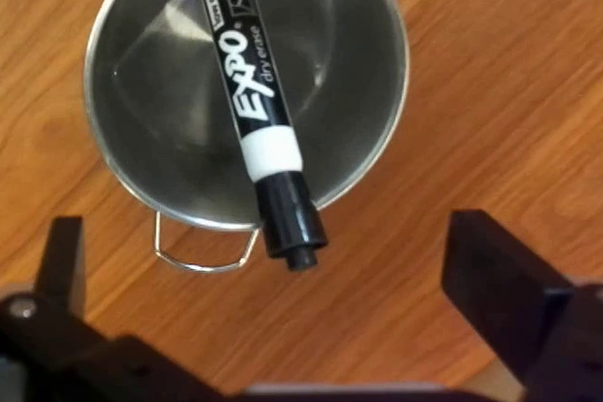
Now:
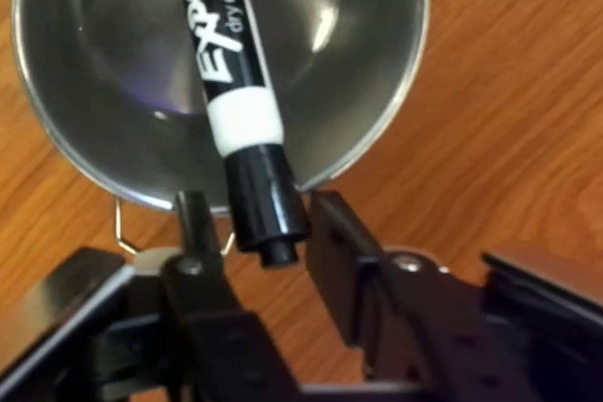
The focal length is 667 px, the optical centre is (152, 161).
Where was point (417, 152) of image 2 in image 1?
[393, 178]
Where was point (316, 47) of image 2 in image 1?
[312, 94]
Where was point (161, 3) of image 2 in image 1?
[184, 54]
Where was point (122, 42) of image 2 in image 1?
[150, 84]
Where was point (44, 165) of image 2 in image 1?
[78, 187]
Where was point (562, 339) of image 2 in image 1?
on the gripper
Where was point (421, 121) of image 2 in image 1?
[396, 152]
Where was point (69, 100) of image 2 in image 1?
[117, 139]
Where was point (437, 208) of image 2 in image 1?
[408, 224]
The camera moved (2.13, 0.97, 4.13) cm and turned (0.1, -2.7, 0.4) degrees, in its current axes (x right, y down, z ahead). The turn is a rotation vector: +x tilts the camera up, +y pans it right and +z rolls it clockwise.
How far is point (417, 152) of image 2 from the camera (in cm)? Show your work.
Match in image 1: (393, 178)
Lens distortion: small
Without the rotation = (393, 178) rotated by (-0.1, 2.7, -0.4) degrees = (429, 178)
Parallax in y = 178 - 152 = 26 px
Pixels from centre = 178 - 161 = 17 px
Depth = (focal length * move down - pixels from centre * move ahead) / parallax = (667 * 0.97 - 17 * 4.13) / 26 = (646.99 - 70.21) / 26 = 576.78 / 26 = 22.2 cm
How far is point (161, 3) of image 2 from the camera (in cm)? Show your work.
Match in image 1: (184, 54)
Lens distortion: small
Without the rotation = (184, 54) rotated by (-0.1, 2.7, -0.4) degrees = (215, 55)
Parallax in x = 215 - 161 = 54 px
Pixels from centre = 215 - 152 = 63 px
Depth = (focal length * move right - pixels from centre * move ahead) / parallax = (667 * 2.13 - 63 * 4.13) / 54 = (1420.71 - 260.19) / 54 = 1160.52 / 54 = 21.5 cm
